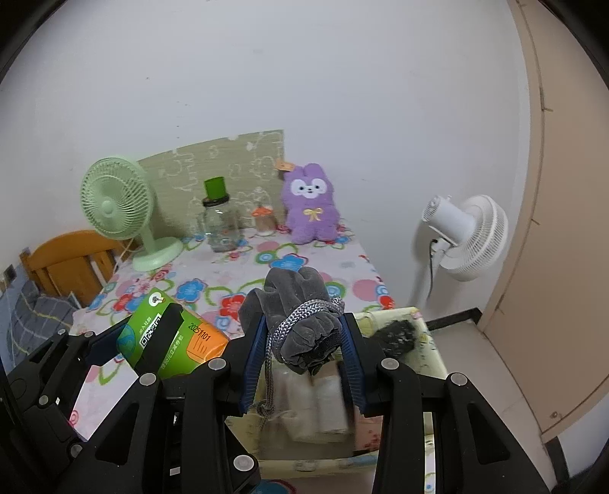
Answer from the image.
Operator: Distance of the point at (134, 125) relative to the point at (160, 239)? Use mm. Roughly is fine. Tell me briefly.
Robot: roughly 388 millimetres
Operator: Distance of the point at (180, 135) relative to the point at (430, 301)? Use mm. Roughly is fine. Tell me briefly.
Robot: roughly 1242 millimetres
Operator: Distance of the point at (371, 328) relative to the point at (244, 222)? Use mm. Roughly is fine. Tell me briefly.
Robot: roughly 566 millimetres
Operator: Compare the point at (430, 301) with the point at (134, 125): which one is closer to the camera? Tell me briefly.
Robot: The point at (134, 125), it seems.
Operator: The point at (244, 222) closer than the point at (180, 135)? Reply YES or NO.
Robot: NO
